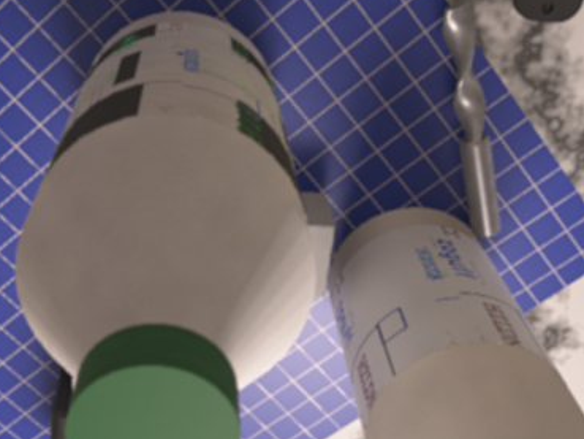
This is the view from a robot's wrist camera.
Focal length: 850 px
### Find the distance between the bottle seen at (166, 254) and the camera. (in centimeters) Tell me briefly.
16.0 centimetres or so.

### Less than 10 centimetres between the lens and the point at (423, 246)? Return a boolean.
False

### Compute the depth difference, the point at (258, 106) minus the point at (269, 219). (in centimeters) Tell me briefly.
4.8 centimetres, approximately.

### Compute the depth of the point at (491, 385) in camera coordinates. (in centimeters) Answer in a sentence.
It's roughly 22.6 centimetres from the lens.

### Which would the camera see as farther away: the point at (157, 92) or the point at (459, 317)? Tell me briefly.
Looks like the point at (459, 317).

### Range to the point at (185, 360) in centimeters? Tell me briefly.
Looks like 13.8 centimetres.

